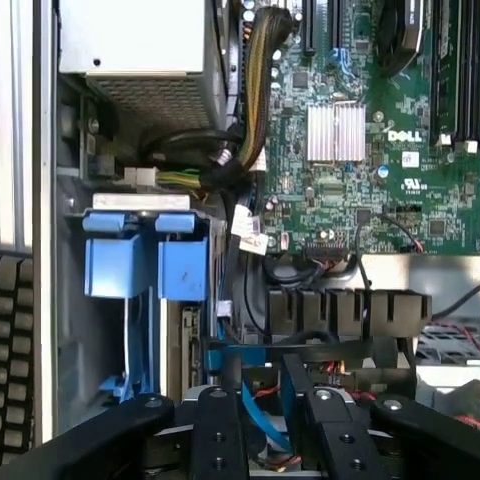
object width the ribbed silver heatsink: 43 mm
viewer distance to the ribbed silver heatsink: 301 mm
camera range to the green motherboard: 312 mm
